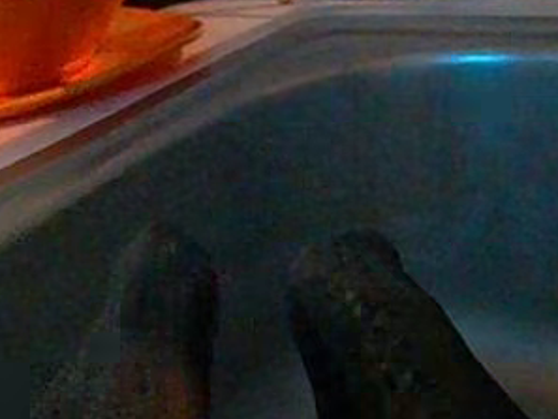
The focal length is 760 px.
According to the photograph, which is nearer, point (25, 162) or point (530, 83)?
point (25, 162)

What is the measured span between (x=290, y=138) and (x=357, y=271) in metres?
0.27

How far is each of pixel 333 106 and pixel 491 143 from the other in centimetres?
7.5

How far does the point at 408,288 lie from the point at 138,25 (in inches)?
14.07

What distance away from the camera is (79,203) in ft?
0.89

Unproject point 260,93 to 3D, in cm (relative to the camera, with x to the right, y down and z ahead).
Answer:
(-0.9, -5.4, 35.0)

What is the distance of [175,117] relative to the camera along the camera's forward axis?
32.7cm

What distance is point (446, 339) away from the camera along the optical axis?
7.6 cm

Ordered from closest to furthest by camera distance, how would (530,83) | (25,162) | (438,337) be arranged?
(438,337) → (25,162) → (530,83)

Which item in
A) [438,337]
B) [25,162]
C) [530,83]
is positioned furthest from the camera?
[530,83]

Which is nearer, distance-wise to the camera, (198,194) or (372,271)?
(372,271)

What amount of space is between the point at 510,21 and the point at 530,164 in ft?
0.23

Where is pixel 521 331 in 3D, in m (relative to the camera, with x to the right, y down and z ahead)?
(0.121, 0.062, 0.394)

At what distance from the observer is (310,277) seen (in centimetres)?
9.4

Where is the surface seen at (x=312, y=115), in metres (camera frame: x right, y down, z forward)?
(0.015, -0.044, 0.357)

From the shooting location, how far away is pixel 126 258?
9.5cm

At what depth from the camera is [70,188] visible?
0.28m

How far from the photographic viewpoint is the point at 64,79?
1.236 feet

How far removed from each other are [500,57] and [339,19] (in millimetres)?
101

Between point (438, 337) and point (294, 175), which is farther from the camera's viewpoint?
point (294, 175)

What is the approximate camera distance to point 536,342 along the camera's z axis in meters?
0.39

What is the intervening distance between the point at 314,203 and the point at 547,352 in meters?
0.14

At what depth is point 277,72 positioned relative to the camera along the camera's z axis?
36.6cm
